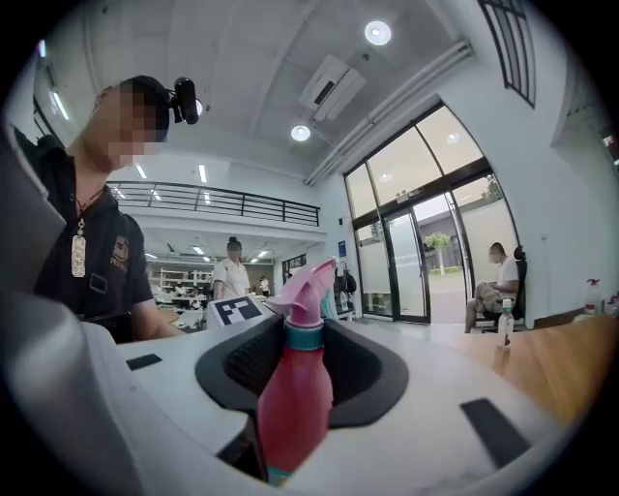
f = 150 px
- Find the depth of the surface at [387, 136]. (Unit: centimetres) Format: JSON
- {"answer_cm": 275}
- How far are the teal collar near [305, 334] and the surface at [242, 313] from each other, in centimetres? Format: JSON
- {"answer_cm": 13}
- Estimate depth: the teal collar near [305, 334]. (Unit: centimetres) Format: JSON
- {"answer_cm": 9}
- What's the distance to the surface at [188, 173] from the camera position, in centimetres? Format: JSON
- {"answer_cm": 287}
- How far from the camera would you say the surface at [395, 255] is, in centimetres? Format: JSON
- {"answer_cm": 301}
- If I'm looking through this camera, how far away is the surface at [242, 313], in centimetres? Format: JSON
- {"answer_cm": 18}
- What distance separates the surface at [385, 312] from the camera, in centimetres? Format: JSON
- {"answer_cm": 305}
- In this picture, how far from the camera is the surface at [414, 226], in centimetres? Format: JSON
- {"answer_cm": 266}
